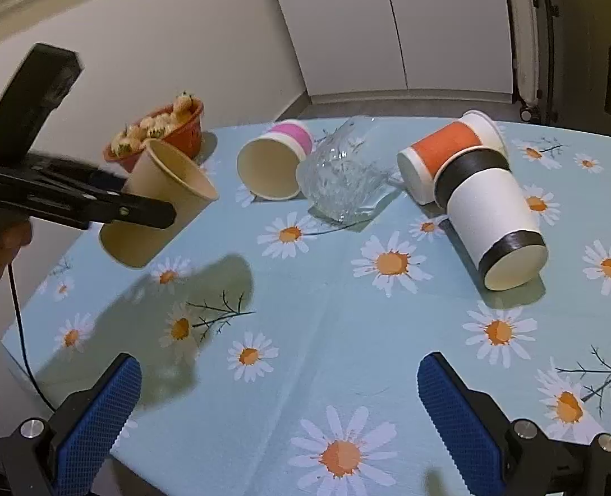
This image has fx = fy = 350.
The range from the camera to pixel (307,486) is 17 cm.
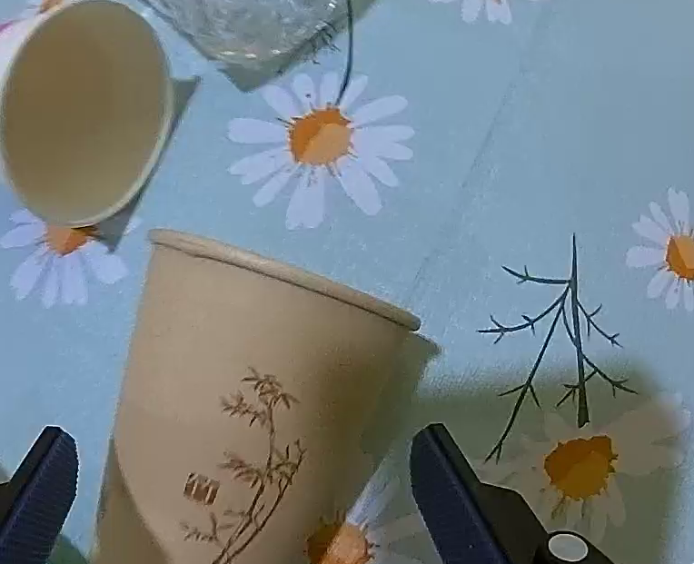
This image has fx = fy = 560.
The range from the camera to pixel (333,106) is 19 cm.
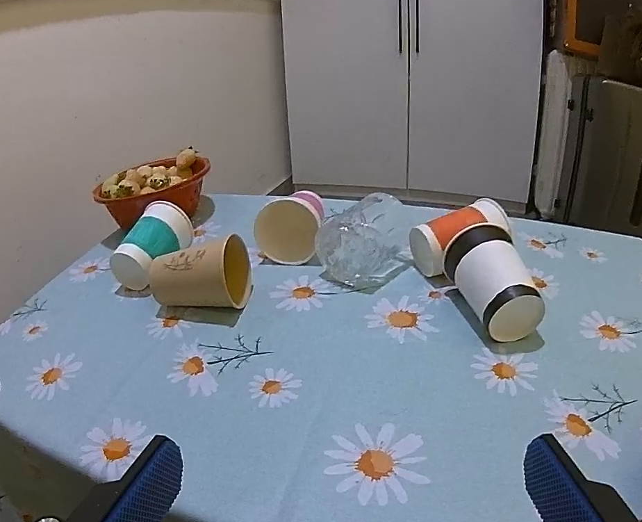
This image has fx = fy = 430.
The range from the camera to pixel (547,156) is 142 cm.
